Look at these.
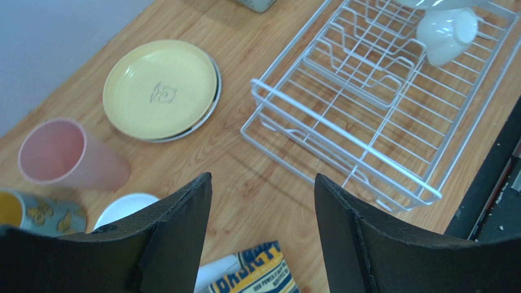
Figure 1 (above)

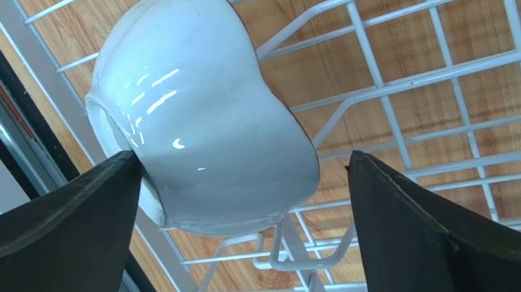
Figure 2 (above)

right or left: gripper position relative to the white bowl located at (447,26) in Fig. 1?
left
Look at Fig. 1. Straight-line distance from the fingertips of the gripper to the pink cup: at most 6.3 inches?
nope
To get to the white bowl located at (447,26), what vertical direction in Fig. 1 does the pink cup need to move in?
up
